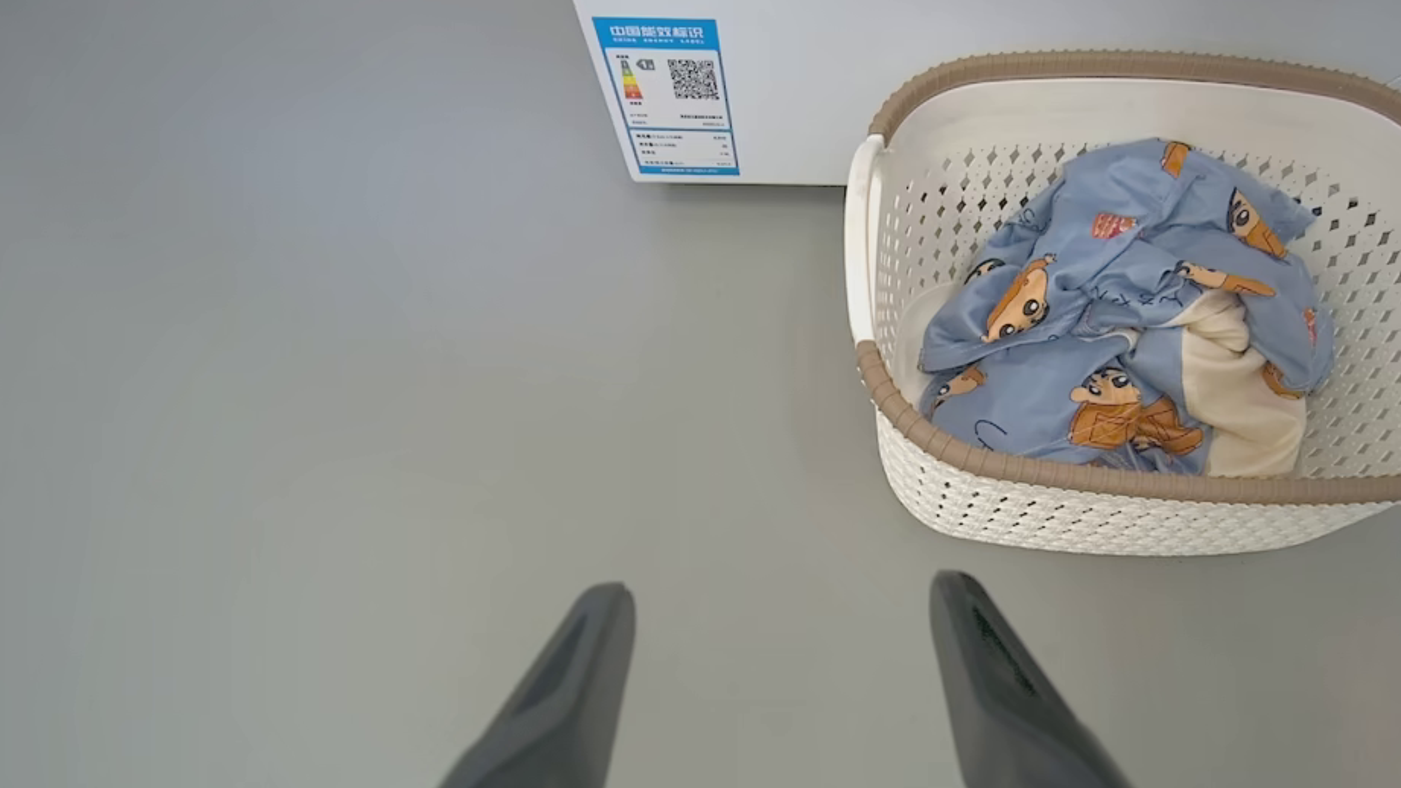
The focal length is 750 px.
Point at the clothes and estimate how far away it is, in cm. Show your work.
Location: (1126, 317)
Endpoints: (964, 283), (1332, 327)
Size in pixels = √((1332 - 964)² + (327 - 283)²) = 371 px
Real size ≈ 17.8 cm
Depth = focal length × real size / size in pixels = 750 × 17.8 / 371 = 36.0 cm
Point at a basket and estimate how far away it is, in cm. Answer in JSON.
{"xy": [1204, 490], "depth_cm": 26.2}
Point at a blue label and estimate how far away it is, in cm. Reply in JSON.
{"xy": [667, 96], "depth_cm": 40.1}
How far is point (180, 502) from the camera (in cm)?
41.1
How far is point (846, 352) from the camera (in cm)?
43.4
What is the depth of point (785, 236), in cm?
46.5
